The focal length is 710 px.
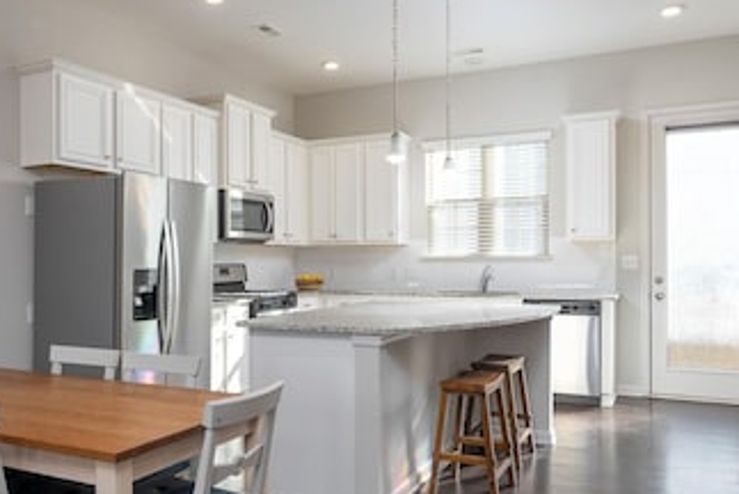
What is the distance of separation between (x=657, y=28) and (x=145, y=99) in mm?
3915

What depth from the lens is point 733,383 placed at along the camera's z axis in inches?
237

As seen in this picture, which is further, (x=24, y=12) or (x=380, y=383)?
(x=24, y=12)

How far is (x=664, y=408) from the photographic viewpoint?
5.82 meters

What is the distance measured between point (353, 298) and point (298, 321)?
10.3ft

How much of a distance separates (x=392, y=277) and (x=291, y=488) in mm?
3763

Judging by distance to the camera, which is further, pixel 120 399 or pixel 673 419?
pixel 673 419

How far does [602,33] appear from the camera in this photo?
5742 millimetres

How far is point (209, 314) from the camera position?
4.85 meters

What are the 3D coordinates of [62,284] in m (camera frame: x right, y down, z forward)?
(-1.87, 0.23, 4.13)

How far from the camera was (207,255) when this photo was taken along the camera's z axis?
190 inches

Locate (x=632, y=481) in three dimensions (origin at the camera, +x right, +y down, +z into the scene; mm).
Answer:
(1372, 1240, 3916)

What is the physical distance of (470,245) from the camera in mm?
6820

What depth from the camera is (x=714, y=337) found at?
6060 millimetres

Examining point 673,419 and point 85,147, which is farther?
point 673,419

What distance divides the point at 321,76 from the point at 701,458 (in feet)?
14.6

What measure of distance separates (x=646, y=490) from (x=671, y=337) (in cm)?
270

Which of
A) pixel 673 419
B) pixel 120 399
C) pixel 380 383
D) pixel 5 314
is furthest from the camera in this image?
pixel 673 419

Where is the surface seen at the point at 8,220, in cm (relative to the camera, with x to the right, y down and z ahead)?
(-218, -16, 406)

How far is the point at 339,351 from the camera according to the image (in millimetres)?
3354

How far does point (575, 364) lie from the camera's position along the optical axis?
5.95 meters

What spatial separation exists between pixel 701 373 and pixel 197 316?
13.6 ft

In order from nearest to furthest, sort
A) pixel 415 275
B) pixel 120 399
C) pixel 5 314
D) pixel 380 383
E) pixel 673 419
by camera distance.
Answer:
pixel 120 399 < pixel 380 383 < pixel 5 314 < pixel 673 419 < pixel 415 275
